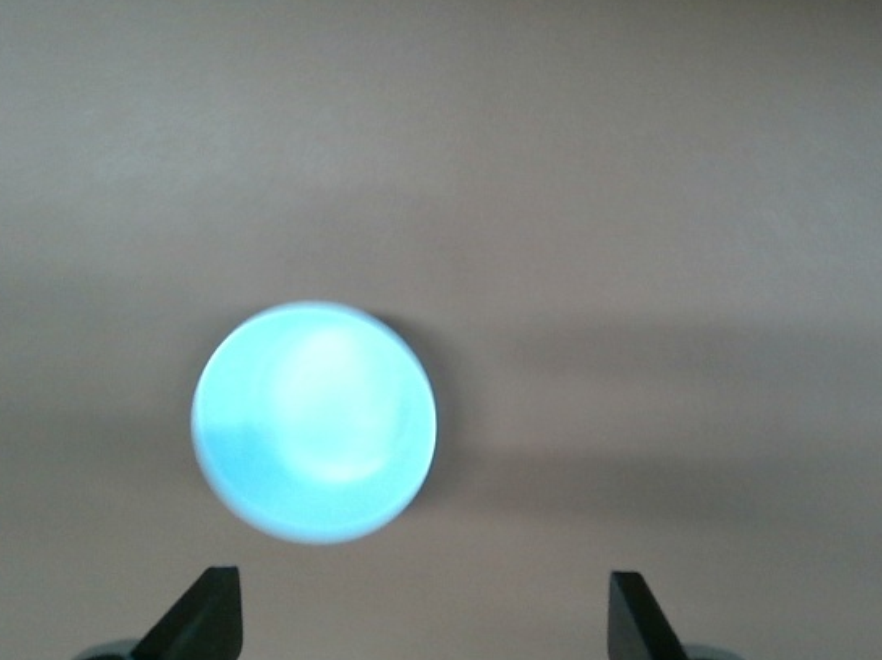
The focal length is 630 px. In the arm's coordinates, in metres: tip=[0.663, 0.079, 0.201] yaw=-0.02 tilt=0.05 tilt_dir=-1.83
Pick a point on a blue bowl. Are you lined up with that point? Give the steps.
Blue bowl: pixel (314, 421)
Where the gripper would land: (452, 409)
Error right in the image: about -0.075 m
Error up in the image: about -0.002 m
Image right, in the arm's axes = (cos(yaw), sin(yaw)) = (cos(-0.02), sin(-0.02)) = (1.000, -0.020)
Image up, in the arm's axes = (-sin(yaw), cos(yaw)) = (0.020, 1.000)
Move = error right * image right + error up * image up = -0.075 * (1.000, -0.020) + (-0.002) * (0.020, 1.000) = (-0.075, -0.001) m
Goal = tip + move = (0.663, 0.079) + (-0.075, -0.001) = (0.588, 0.078) m
Length of the move = sqrt((-0.075)^2 + (-0.001)^2) = 0.075 m
Lined up (within 0.02 m)? 0.075 >= 0.02, so no
